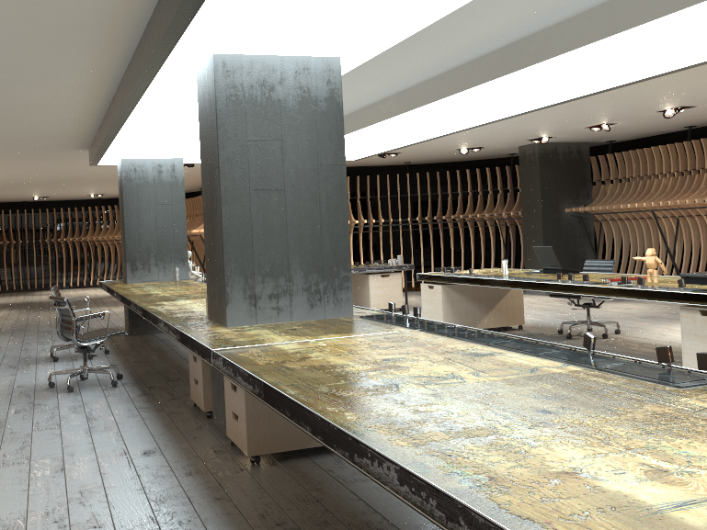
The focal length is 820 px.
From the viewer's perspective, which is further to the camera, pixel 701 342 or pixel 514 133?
pixel 514 133

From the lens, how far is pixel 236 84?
5301mm

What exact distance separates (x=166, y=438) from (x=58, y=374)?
8.67 ft

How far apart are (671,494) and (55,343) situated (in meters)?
10.5

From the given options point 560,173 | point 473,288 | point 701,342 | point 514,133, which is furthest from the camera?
point 560,173

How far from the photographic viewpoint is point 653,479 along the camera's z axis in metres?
1.84

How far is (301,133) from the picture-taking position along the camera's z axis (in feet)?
17.9

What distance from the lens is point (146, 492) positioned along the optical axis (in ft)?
14.3

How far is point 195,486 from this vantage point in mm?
4421

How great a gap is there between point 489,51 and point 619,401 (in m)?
4.68

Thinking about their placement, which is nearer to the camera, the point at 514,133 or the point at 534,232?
the point at 514,133

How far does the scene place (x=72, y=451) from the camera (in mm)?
5272

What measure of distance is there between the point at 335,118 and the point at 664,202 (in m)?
8.71

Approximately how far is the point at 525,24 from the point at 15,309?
14999 millimetres

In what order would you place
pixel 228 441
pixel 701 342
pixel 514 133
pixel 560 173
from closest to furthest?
pixel 228 441
pixel 701 342
pixel 514 133
pixel 560 173

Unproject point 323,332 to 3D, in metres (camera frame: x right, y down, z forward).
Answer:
(-0.18, 0.39, 4.82)

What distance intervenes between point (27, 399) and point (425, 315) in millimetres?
4944

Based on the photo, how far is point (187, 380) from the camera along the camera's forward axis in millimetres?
7708

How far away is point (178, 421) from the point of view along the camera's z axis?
6013 mm

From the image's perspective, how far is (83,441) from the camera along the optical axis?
553 centimetres

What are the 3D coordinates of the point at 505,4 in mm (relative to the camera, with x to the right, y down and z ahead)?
(996, -1713, 5298)

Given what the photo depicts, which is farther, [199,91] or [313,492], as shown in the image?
[199,91]

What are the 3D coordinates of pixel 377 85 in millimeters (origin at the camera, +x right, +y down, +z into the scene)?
(239, -1788, 8059)
